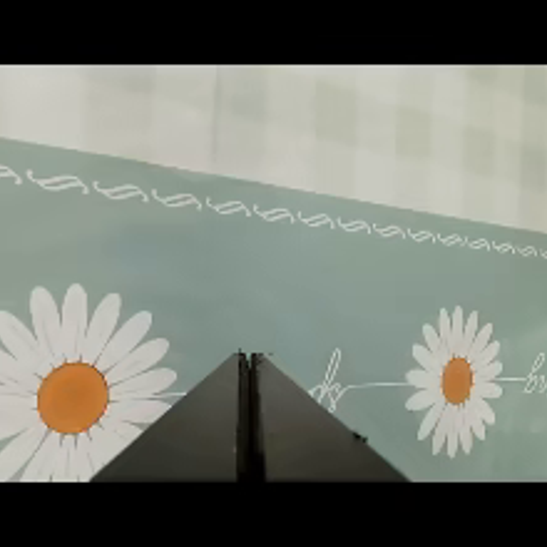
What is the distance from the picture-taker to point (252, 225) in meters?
0.38

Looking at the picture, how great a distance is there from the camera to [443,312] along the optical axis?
0.48 metres

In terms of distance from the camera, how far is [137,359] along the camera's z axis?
33.2 cm

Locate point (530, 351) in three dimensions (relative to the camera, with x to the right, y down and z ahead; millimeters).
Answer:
(237, 72, 555)

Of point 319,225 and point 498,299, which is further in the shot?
point 498,299

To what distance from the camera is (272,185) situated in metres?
0.39

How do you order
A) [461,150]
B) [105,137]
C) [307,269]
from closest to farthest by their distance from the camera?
[105,137]
[307,269]
[461,150]

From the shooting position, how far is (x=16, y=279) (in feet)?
0.97

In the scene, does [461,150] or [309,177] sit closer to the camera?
[309,177]

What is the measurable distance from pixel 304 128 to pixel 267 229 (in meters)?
0.08

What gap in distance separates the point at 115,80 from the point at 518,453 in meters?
0.46

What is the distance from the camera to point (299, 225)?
401 mm

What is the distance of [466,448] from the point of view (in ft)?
1.63

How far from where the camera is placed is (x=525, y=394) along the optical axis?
0.55m

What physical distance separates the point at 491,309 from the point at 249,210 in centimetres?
25.8

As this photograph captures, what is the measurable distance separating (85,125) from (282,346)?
0.18 meters

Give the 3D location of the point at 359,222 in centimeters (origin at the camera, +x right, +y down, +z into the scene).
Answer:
(6.2, -3.7, 43.2)

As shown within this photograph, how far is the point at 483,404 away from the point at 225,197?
0.985ft

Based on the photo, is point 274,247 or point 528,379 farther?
point 528,379

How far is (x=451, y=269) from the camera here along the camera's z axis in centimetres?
49.1

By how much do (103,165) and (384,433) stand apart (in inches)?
10.88

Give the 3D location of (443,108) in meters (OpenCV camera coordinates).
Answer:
(0.137, -0.133, 0.486)

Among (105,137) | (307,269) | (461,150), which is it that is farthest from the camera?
(461,150)
